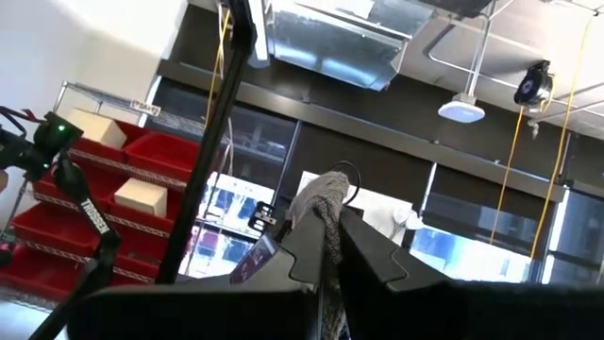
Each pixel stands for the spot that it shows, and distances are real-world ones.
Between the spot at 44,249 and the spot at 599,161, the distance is 19.4 feet.
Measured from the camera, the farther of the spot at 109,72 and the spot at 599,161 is the spot at 599,161.
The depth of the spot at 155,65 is 11.6 feet.
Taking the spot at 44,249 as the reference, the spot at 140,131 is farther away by 1.7 feet.
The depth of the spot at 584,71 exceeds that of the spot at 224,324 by 9.2 feet.
